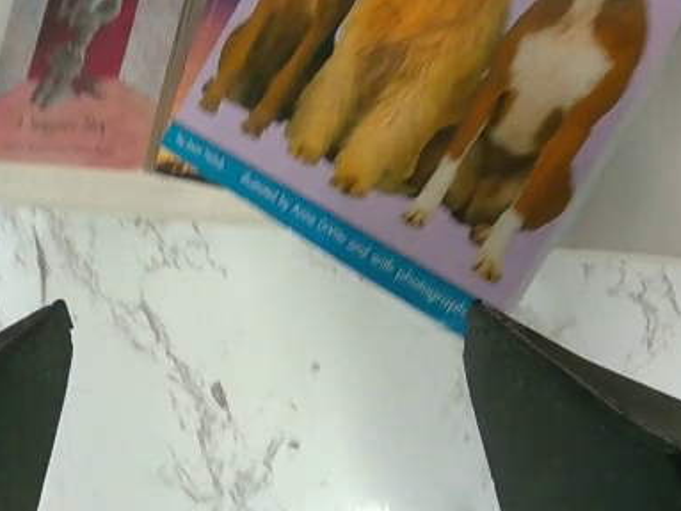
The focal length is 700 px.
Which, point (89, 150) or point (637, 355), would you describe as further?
point (89, 150)

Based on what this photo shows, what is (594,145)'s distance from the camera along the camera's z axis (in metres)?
0.189

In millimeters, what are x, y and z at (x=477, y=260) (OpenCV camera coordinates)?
(37, 1, 196)

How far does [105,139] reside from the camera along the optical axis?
12.03 inches

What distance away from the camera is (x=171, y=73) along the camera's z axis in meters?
0.295

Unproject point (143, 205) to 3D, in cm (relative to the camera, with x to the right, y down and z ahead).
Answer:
(-8.5, -2.1, 29.1)

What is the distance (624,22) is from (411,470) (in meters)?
0.197

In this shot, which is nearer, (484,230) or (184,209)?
(484,230)

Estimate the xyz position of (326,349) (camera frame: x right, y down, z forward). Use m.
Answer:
(-0.007, 0.044, 0.329)

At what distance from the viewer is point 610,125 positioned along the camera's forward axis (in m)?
0.188

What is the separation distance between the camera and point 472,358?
0.495 ft

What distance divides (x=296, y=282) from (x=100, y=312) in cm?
12.5

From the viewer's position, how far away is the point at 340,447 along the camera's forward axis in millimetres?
318

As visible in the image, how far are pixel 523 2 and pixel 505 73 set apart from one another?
23 millimetres

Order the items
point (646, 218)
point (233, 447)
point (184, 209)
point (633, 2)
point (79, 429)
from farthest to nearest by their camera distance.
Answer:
point (79, 429)
point (233, 447)
point (184, 209)
point (646, 218)
point (633, 2)

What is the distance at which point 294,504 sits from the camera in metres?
0.322

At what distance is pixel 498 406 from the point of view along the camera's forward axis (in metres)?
0.132

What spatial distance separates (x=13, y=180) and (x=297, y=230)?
19.1 centimetres

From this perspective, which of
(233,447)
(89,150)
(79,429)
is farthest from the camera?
(79,429)

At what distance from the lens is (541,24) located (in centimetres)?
20.3

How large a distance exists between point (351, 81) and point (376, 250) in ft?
0.197

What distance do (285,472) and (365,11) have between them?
0.682 feet
